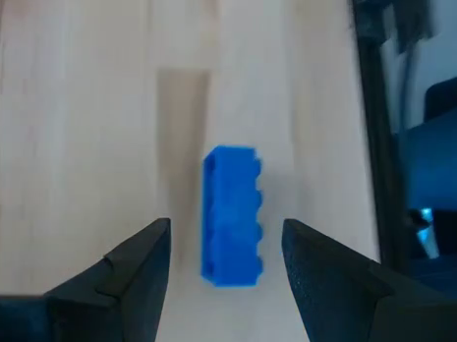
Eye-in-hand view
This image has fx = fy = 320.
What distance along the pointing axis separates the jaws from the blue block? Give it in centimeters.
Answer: 3.6 centimetres
